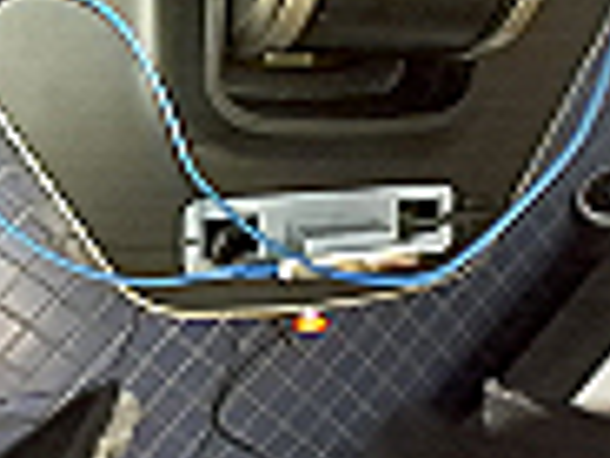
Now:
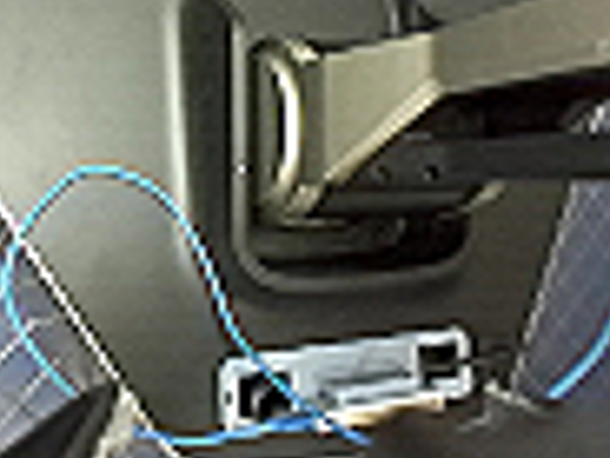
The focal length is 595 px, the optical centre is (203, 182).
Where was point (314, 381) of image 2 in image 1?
[285, 225]
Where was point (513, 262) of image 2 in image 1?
[516, 117]
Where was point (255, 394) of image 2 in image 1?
[220, 237]
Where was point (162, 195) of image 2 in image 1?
[122, 15]
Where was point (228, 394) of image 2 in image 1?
[190, 236]
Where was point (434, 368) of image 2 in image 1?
[413, 222]
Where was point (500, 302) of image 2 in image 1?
[495, 159]
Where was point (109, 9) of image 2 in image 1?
out of view
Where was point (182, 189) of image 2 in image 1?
[147, 10]
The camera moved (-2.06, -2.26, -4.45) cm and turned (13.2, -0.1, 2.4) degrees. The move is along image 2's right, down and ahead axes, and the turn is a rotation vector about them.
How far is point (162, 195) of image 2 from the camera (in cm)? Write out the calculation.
Match in image 1: (122, 15)
Lens distortion: small
Without the rotation = (122, 15) rotated by (-13.2, 0.1, -2.4) degrees = (122, 160)
Shift in x = 122 − 162 = -40 px
Pixels from centre = 122 − 203 = -81 px
Depth = (focal length × move right − pixels from centre × move ahead) / shift = (595 × (-2.06) − (-81) × (-4.45)) / (-40) = (-1225.7 − 360.45) / (-40) = -1586.15 / (-40) = 39.7 cm
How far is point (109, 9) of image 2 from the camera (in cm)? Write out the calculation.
Match in image 1: out of view, so can't triangulate
Depth by eye ≈ 41.6 cm
